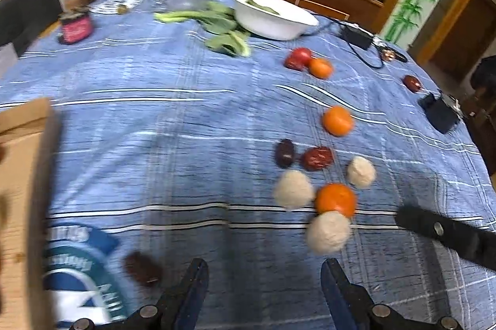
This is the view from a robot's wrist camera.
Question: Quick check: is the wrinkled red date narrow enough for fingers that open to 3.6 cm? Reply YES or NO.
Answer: YES.

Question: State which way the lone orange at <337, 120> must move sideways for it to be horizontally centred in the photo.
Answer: left

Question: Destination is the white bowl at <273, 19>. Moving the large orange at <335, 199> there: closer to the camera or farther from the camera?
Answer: farther

